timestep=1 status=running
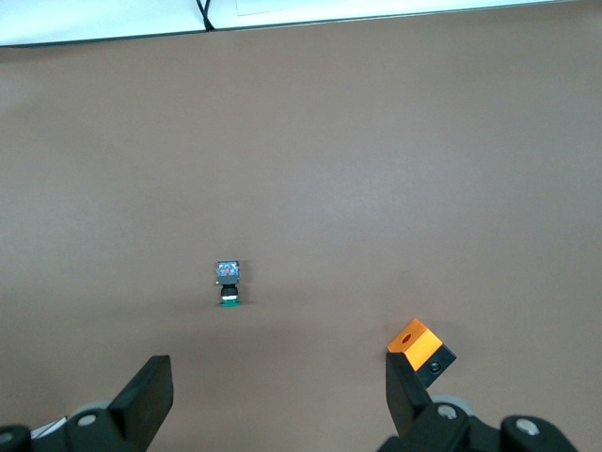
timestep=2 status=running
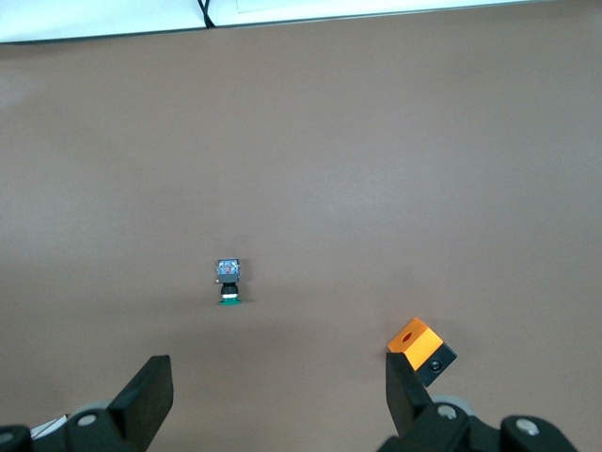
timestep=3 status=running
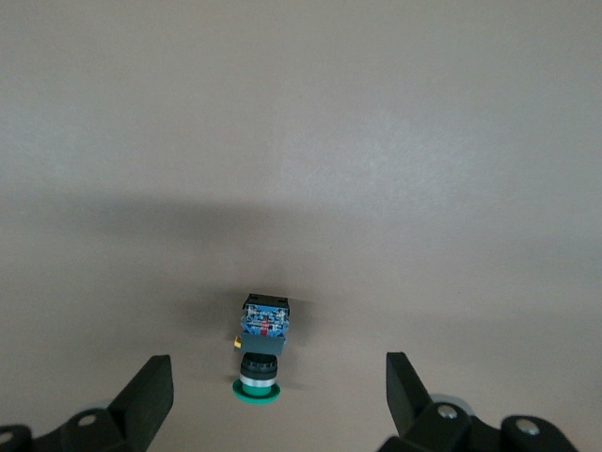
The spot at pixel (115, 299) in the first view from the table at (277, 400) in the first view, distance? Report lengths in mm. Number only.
342
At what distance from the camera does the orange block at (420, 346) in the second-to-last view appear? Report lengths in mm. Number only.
562
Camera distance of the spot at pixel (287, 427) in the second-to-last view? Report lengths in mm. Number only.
641
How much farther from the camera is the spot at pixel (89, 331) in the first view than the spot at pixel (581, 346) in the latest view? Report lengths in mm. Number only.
349
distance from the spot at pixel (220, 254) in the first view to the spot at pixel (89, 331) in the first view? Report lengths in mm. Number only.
275
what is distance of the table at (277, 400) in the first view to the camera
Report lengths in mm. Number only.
642
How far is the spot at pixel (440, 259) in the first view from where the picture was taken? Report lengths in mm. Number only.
638
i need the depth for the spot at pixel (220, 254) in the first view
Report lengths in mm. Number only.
647
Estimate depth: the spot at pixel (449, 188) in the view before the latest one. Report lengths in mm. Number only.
636
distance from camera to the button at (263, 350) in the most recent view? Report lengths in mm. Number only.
273
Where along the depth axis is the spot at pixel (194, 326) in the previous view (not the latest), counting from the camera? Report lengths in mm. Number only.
646
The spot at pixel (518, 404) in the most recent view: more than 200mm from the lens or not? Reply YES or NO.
YES
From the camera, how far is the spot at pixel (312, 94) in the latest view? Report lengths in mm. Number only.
282
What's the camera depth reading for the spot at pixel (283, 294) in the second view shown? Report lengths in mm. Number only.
642
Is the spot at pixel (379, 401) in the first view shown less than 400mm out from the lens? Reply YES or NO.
NO
